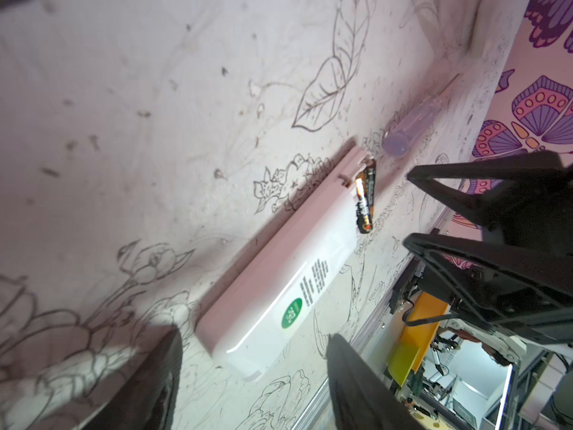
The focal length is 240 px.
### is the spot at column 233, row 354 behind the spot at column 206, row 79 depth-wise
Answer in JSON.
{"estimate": true}

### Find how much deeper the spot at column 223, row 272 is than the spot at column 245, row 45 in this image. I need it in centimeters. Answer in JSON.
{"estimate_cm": 2.8}

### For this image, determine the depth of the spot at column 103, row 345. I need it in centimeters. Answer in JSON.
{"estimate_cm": 6.9}

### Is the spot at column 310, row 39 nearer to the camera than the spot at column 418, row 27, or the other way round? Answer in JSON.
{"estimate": "spot at column 310, row 39"}

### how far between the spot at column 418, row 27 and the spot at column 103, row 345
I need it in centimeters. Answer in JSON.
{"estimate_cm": 22.6}

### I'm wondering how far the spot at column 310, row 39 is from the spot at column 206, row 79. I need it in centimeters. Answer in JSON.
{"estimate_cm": 5.0}

